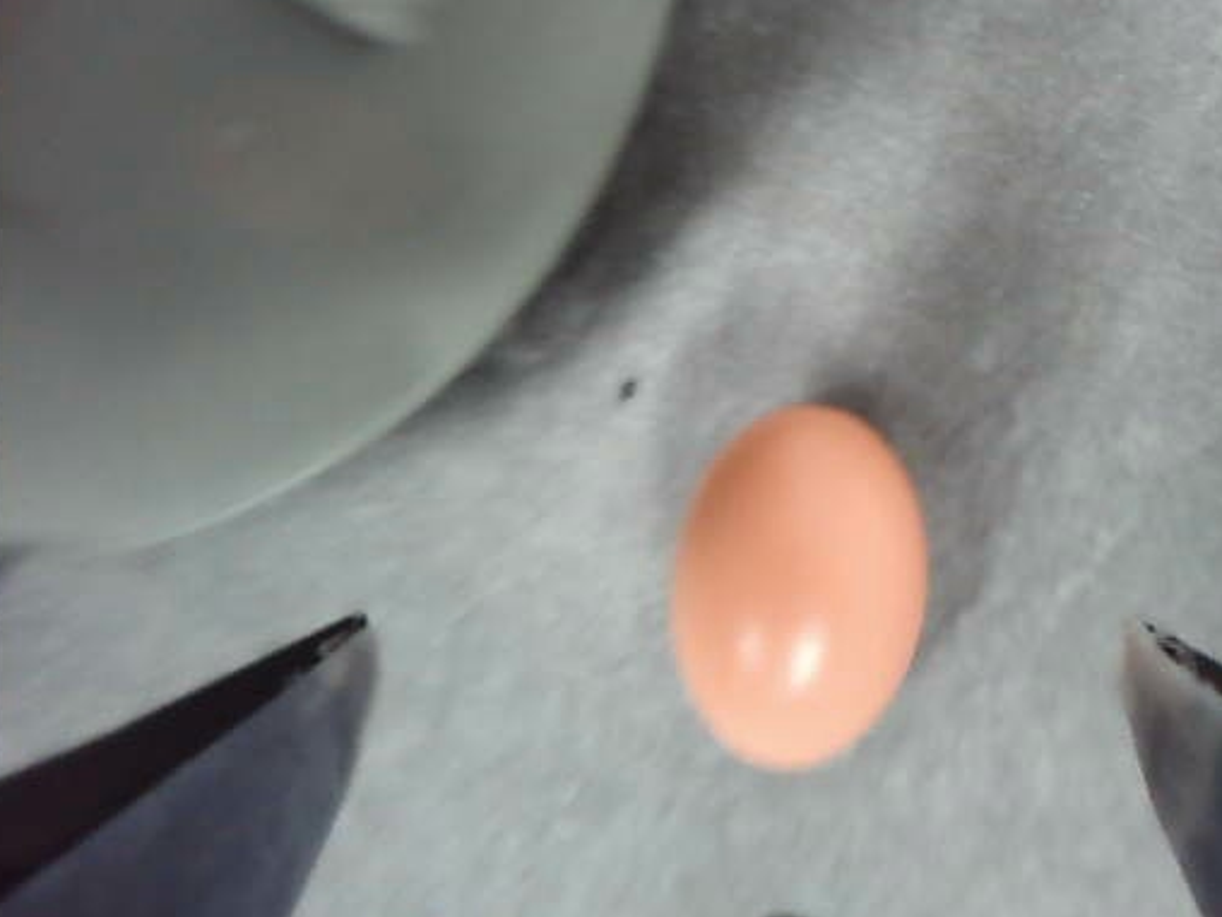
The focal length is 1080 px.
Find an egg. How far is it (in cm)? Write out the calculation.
Pixel: (799, 583)
Endpoints: (798, 405), (798, 768)
Size in the image = 768 - 405 = 363 px
Real size ~ 6.0 cm
Depth = focal length * real size / size in the image = 1080 * 6.0 / 363 = 17.9 cm
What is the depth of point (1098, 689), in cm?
19.7
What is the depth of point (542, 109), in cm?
15.5
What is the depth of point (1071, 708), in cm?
19.7
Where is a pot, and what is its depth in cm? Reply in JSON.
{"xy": [273, 176], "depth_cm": 12.1}
